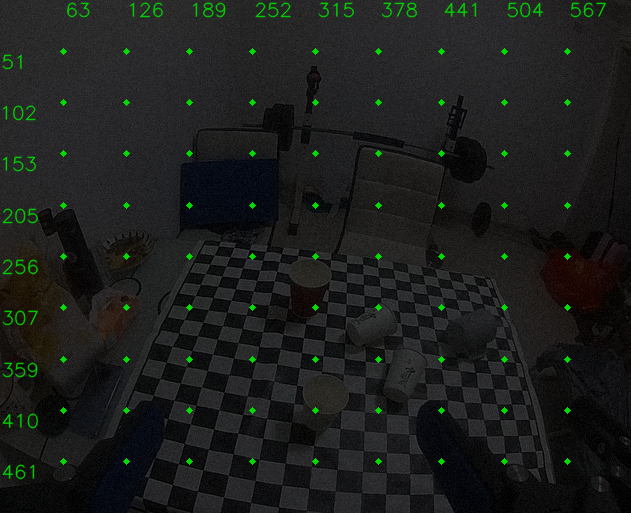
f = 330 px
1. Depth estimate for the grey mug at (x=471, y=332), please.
approximately 657 mm
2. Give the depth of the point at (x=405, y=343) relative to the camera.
approximately 702 mm
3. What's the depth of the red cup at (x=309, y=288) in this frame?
approximately 659 mm
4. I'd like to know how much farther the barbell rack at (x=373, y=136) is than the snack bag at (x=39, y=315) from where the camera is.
approximately 1646 mm
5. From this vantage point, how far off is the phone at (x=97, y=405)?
approximately 480 mm
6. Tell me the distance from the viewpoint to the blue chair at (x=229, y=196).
approximately 1464 mm
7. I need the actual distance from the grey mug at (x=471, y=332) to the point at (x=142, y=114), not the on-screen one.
approximately 1154 mm
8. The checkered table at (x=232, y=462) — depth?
approximately 454 mm
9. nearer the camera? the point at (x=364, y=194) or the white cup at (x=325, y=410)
the white cup at (x=325, y=410)
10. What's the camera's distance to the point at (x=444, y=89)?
approximately 2094 mm
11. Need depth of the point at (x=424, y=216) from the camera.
approximately 1483 mm
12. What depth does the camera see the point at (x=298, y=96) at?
approximately 2179 mm
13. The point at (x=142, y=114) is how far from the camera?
approximately 945 mm
